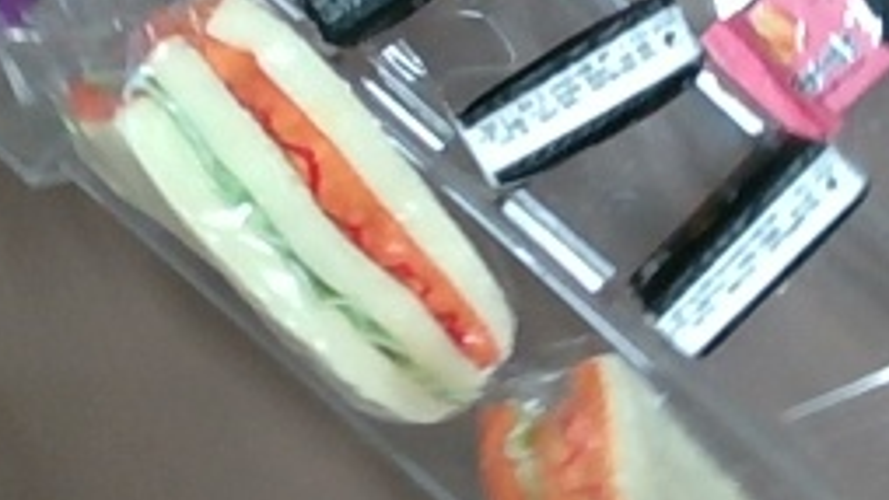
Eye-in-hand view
1. From this vantage point, how far off is the sandwich seen at column 232, row 131 (mm)? Use a full sentence.
The sandwich seen at column 232, row 131 appears at a camera distance of 309 millimeters.
2. Could you tell me the width of the sandwich seen at column 232, row 131 (mm)? Use a full sentence.
The width across the sandwich seen at column 232, row 131 works out to 52 millimeters.
